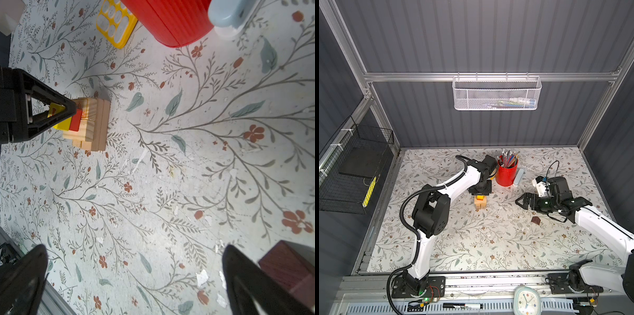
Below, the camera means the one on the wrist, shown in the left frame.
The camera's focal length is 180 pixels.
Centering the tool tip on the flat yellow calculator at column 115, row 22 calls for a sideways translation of 2.6 centimeters to the left.
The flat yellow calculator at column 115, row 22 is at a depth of 26.6 centimeters.
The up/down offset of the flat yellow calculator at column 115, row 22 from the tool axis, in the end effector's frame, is 13.4 centimeters up.
